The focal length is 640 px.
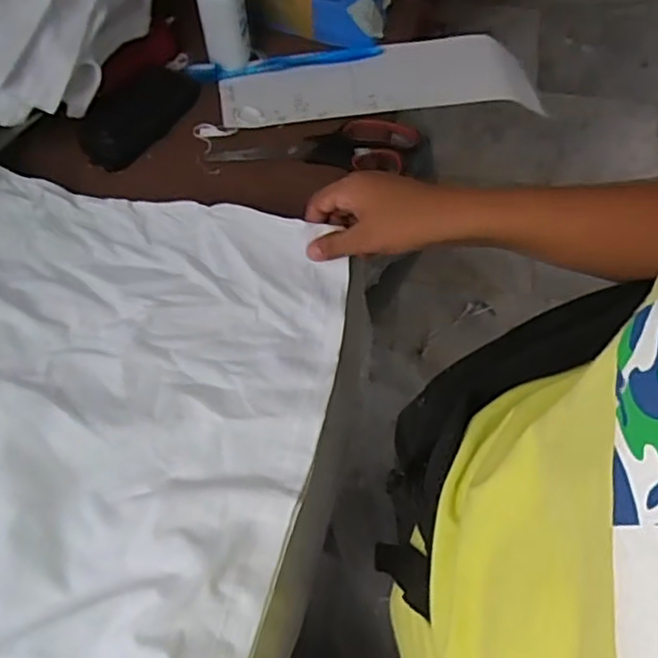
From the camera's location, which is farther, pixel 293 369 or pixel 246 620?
pixel 293 369

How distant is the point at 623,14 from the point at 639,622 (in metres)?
1.917

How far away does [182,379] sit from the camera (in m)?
0.474

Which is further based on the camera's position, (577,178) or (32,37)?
(577,178)

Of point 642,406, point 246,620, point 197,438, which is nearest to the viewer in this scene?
point 642,406

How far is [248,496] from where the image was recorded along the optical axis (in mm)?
432

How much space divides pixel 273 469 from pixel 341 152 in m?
0.278

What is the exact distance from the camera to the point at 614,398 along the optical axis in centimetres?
21.8

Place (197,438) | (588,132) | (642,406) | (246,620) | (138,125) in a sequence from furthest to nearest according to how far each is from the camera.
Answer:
1. (588,132)
2. (138,125)
3. (197,438)
4. (246,620)
5. (642,406)

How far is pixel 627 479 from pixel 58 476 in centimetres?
37.0

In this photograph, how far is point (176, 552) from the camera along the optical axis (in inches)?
16.57

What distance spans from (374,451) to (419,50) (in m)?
0.569

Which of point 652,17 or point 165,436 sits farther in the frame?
point 652,17

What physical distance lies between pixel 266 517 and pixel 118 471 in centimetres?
10.8

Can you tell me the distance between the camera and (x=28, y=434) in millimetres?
441

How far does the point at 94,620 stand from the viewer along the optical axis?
1.329 ft

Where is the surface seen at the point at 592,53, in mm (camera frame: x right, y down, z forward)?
(671, -702, 1641)

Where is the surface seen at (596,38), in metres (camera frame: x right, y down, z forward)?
(0.695, -0.753, 1.673)

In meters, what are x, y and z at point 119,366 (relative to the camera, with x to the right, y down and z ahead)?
(-0.154, 0.028, 0.474)

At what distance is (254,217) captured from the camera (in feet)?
1.636

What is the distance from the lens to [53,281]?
0.496 meters

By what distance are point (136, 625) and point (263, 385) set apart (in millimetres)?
174

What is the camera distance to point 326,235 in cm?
49.1
